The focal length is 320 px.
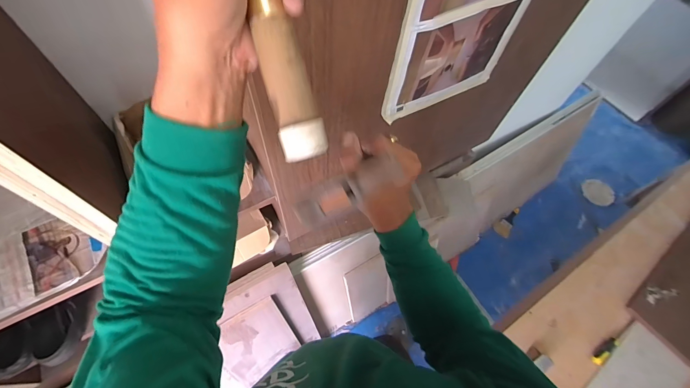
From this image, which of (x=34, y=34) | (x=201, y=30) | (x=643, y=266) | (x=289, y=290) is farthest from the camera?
(x=643, y=266)

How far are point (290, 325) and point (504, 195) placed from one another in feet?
4.590

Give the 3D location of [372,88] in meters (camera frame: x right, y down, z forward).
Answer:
(0.050, -0.190, 0.570)

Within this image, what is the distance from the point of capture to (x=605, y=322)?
1.004m

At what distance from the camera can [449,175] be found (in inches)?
49.50

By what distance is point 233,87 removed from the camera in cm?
23.7

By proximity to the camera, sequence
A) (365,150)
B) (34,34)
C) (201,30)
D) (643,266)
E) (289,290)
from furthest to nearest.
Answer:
1. (643,266)
2. (289,290)
3. (34,34)
4. (365,150)
5. (201,30)

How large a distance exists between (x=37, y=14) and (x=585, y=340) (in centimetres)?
148.9

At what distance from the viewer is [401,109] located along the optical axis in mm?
663

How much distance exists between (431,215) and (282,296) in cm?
57.6

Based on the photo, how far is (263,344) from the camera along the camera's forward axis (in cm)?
111.9

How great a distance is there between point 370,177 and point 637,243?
1.387m

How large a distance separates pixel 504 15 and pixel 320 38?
0.400 metres

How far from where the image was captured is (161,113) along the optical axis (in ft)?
0.730

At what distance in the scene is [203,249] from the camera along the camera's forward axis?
28.3cm

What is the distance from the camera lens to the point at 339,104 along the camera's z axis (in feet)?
1.830

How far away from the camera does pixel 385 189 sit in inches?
15.22

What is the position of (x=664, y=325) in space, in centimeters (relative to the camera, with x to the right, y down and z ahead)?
(105.6, 43.5, 104.6)

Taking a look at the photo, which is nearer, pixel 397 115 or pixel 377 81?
pixel 377 81

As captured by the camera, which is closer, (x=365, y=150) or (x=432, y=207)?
(x=365, y=150)

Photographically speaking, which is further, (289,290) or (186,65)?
(289,290)

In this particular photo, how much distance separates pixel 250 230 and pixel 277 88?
68.5 centimetres

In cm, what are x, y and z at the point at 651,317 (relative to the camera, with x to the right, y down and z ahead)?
(103.5, 41.7, 106.9)
